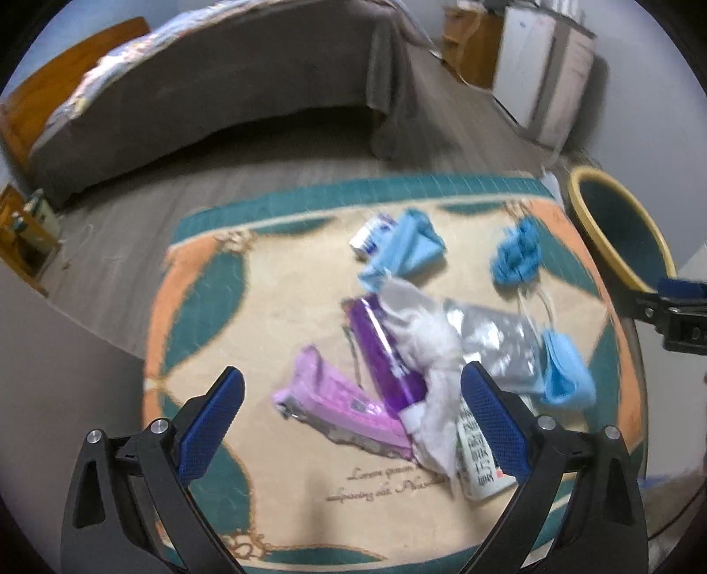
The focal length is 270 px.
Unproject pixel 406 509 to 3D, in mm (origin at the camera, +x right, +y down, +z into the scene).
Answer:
(37, 155, 145)

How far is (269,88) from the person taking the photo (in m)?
0.543

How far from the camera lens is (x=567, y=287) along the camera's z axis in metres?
0.217

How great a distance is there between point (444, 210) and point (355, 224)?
0.096 meters

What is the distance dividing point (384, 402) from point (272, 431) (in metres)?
0.087

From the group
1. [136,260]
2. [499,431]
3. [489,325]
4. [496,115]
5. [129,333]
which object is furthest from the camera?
[496,115]

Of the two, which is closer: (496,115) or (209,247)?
(209,247)

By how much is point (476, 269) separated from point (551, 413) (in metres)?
0.151

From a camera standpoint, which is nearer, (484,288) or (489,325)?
(489,325)

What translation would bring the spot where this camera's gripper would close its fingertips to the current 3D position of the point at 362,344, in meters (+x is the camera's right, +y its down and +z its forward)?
(0.006, 0.003, 0.062)

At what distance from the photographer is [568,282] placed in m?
0.219

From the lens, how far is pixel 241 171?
693 mm

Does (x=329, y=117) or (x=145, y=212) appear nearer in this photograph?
(x=145, y=212)

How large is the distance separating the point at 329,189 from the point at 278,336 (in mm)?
168

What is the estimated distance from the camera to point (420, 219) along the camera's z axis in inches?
8.97

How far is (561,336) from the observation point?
18.0 centimetres

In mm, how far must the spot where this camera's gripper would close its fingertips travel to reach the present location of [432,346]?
48

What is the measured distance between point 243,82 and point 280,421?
77.6 cm

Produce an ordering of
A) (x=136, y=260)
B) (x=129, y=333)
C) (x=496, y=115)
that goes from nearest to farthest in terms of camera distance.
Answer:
1. (x=129, y=333)
2. (x=136, y=260)
3. (x=496, y=115)

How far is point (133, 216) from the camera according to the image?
0.654 metres

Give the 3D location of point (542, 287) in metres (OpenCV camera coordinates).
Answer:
(0.185, -0.004, 0.222)

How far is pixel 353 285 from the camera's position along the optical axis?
238 mm

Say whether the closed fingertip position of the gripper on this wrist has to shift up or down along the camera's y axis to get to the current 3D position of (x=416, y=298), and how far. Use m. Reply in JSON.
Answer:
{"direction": "up", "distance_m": 0.030}

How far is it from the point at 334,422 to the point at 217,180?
0.769 m

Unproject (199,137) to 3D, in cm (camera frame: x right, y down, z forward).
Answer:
(-49.1, -48.8, 65.8)

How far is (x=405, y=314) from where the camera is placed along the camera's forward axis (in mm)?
172

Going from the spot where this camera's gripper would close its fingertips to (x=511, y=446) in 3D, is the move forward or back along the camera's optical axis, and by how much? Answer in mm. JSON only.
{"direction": "back", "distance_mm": 68}
